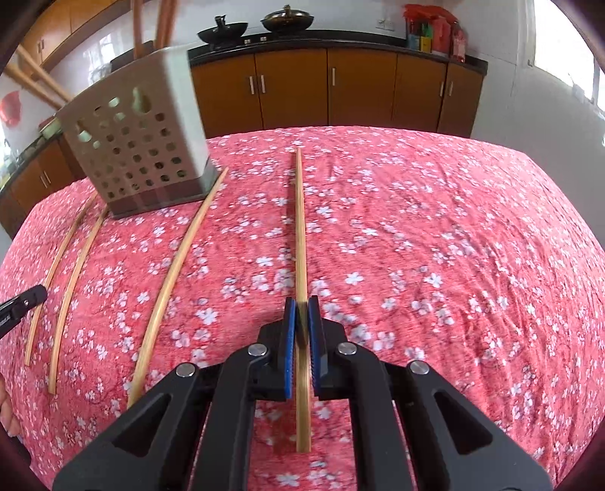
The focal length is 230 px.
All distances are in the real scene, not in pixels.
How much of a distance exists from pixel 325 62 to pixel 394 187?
117.1 centimetres

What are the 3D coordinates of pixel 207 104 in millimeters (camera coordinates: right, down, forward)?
(-516, -767, 1029)

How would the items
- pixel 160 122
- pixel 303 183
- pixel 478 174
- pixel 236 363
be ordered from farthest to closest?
pixel 478 174, pixel 303 183, pixel 160 122, pixel 236 363

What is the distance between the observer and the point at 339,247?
15.8cm

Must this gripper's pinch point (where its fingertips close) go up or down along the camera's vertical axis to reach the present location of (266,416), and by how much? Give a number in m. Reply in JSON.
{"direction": "down", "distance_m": 0.047}

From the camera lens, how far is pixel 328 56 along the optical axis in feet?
3.003

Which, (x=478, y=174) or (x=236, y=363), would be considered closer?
(x=236, y=363)

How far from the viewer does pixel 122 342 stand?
0.112 metres

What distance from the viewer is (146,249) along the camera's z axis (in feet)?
0.541

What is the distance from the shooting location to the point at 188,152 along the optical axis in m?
0.166

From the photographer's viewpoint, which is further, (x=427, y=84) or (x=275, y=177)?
(x=427, y=84)

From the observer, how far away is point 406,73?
0.985 m

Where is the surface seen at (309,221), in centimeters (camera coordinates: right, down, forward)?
(0.6, -1.8, 17.6)

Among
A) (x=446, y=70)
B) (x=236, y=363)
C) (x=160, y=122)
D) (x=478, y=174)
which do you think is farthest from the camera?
(x=446, y=70)

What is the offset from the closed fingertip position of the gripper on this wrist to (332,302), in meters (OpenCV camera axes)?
(0.016, -0.004, 0.002)

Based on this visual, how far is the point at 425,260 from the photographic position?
0.147 meters

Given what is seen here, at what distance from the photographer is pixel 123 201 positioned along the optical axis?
184 mm

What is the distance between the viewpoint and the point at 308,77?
1005 millimetres

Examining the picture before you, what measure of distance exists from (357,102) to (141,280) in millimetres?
1384

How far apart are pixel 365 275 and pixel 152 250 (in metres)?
0.164

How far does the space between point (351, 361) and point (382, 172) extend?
0.654ft

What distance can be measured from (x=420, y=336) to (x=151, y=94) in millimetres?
239

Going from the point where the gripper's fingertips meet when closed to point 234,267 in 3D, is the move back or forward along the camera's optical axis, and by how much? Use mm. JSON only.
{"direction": "forward", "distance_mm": 21}

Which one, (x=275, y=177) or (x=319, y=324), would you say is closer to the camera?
(x=319, y=324)

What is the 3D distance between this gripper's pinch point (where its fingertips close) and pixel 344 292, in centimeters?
2.6

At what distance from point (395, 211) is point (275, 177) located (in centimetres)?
11.5

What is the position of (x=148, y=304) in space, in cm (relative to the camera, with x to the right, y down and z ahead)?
(-10.5, 4.0, 13.2)
